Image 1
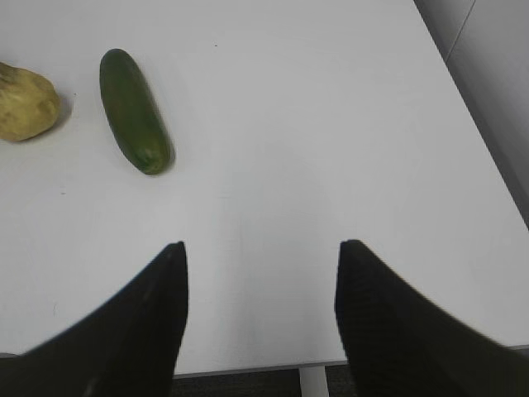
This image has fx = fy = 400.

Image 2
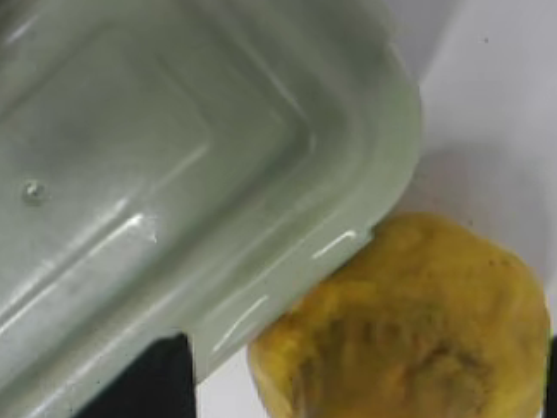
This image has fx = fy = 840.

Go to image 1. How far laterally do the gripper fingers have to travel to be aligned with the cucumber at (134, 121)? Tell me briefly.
Looks like 121 mm to the left.

